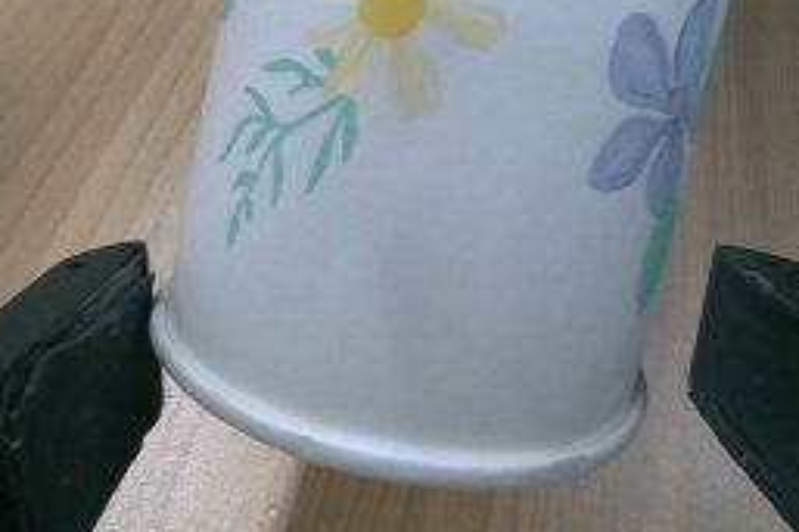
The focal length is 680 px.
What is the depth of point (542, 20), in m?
0.064
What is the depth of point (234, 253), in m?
0.075
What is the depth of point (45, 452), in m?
0.070
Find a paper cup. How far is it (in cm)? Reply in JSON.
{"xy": [455, 91], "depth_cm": 6.5}
